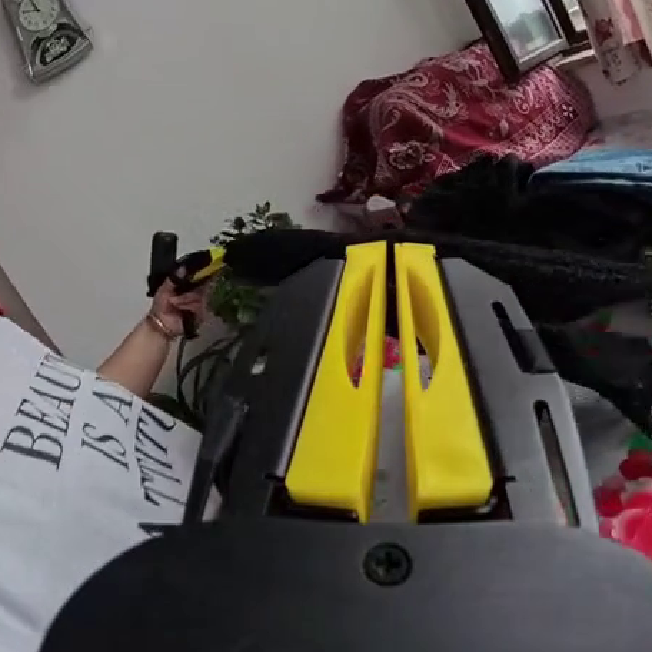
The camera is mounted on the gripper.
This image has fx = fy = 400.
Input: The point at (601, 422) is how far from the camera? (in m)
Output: 0.50
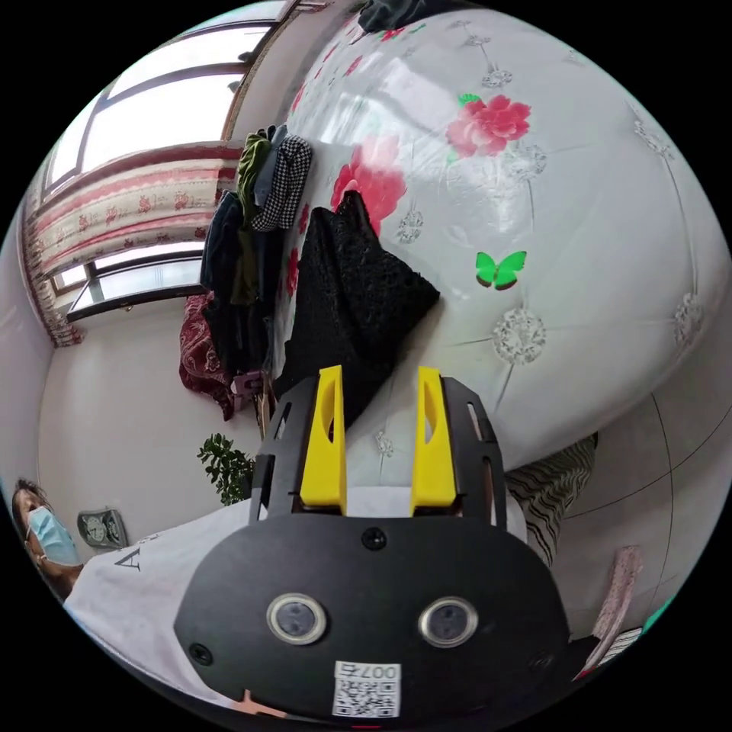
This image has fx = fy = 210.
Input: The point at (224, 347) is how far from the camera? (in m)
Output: 0.78
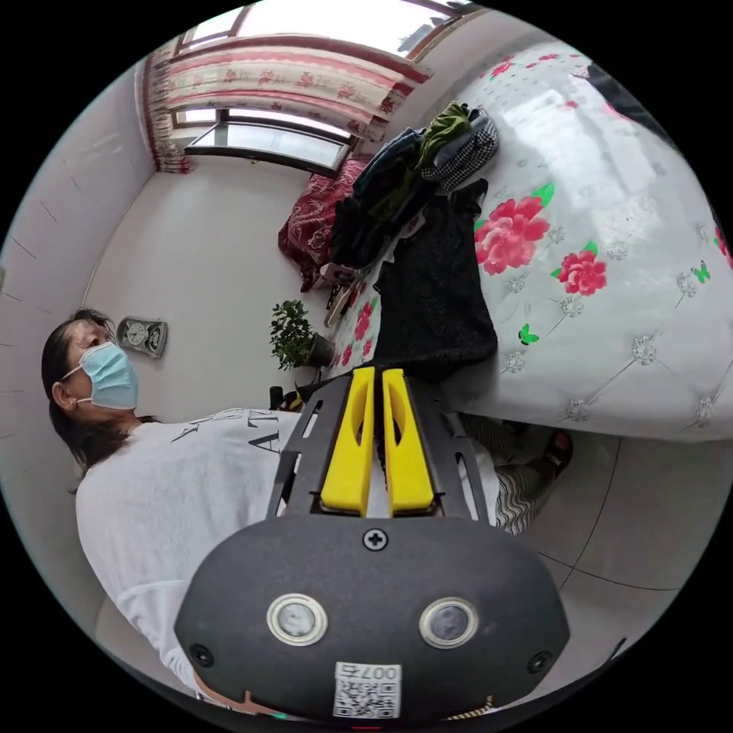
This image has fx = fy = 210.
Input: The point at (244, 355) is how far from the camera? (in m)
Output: 1.45
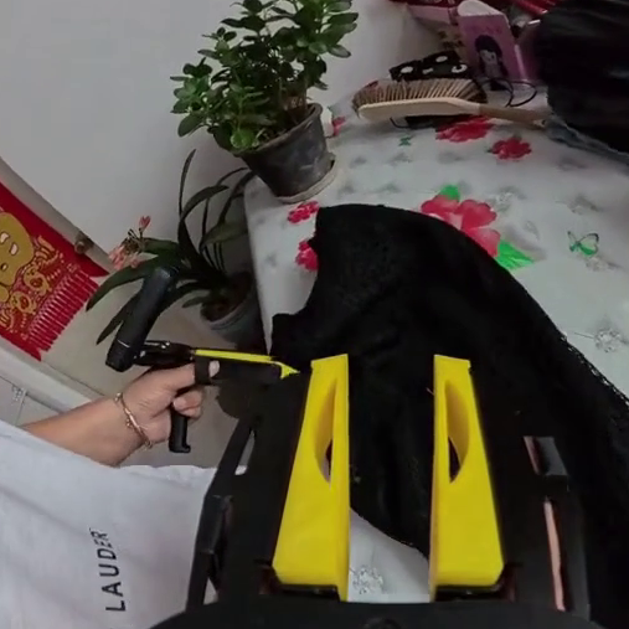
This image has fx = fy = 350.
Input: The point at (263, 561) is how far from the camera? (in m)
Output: 0.06
